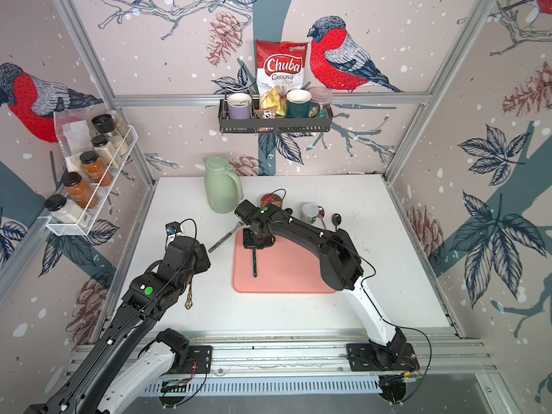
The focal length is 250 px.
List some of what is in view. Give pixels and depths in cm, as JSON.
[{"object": "white powder spice jar", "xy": [61, 209], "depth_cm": 60.5}, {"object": "pink lidded plastic container", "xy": [324, 96], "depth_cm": 86.1}, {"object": "small snack packet", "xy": [270, 112], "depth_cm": 85.9}, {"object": "black lid spice jar", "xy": [104, 123], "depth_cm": 79.8}, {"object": "Chuba cassava chips bag", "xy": [282, 66], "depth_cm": 80.6}, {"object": "dark green mug", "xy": [299, 103], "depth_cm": 80.9}]
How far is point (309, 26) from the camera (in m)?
0.807
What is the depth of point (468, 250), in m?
0.824
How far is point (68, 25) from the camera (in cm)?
74.6
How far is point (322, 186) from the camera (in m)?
1.217
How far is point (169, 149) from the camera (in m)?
1.143
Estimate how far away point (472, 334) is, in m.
0.812
